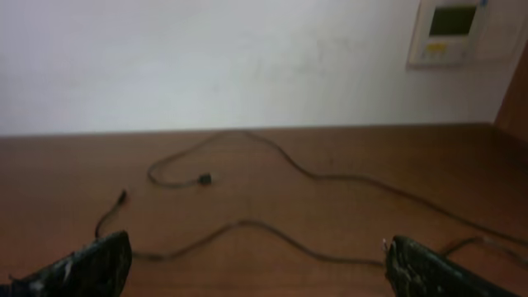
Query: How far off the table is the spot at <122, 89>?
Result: It's 3.9 inches up.
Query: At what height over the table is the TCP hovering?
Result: I'd estimate 7.0 inches.
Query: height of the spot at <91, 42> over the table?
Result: It's 7.8 inches up.
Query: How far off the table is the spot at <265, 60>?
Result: It's 6.0 inches up.
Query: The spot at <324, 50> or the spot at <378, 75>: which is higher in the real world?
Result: The spot at <324, 50> is higher.
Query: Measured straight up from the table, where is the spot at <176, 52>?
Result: Its height is 6.9 inches.
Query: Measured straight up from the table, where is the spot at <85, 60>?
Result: Its height is 6.4 inches.
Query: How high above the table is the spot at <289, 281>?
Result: It's 0.0 inches up.
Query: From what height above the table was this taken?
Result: The camera is at 10.0 inches.
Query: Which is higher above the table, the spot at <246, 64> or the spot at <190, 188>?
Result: It's the spot at <246, 64>.
